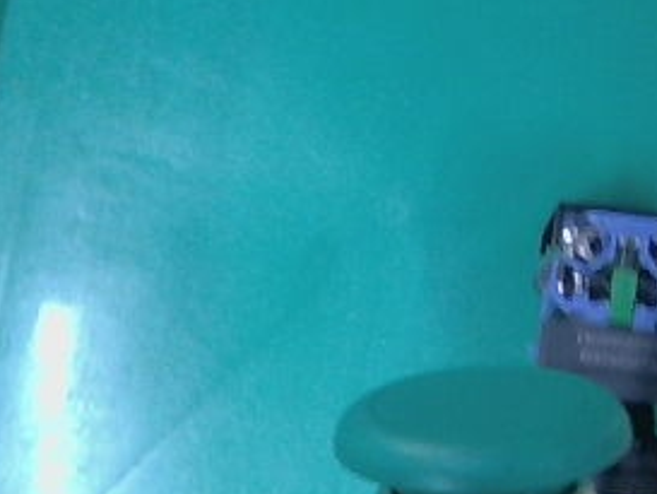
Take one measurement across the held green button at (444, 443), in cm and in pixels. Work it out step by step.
Actual size ≈ 3.9 cm
Opposite edges: (333, 447), (629, 437)
Size in pixels = √((629 - 333)² + (447 - 437)²) = 296 px
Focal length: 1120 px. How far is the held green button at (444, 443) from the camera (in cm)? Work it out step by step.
Distance from the camera = focal length × actual size / size in pixels = 1120 × 3.9 / 296 = 14.8 cm
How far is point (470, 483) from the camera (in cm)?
13.6
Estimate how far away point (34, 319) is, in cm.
27.6
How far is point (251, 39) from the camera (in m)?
0.27
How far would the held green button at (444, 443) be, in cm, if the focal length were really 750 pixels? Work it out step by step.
Distance from the camera = focal length × actual size / size in pixels = 750 × 3.9 / 296 = 9.9 cm
